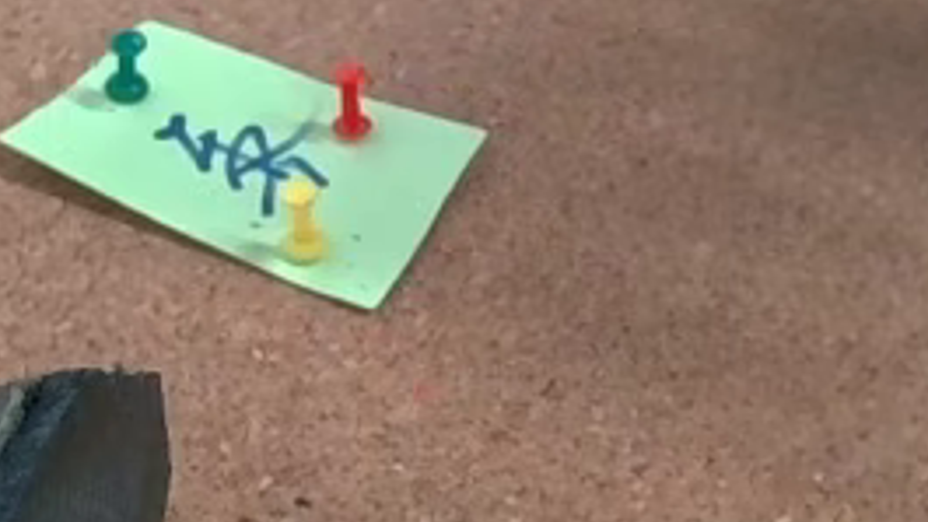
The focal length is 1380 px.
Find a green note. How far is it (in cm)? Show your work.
Pixel: (232, 124)
Opposite edges: (61, 98), (433, 222)
Span in pixels = sqrt((433 - 61)^2 + (222 - 98)^2) = 392 px
Actual span: about 7.2 cm
Depth = focal length * actual span / span in pixels = 1380 * 7.2 / 392 = 25.3 cm
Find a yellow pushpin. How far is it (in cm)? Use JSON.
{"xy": [302, 246], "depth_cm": 23.3}
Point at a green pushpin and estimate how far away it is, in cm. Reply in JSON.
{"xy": [131, 82], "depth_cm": 25.7}
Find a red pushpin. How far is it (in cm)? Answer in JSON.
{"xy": [348, 124], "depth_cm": 25.9}
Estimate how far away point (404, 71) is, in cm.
28.0
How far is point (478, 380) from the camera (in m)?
0.223
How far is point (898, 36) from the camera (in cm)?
32.7
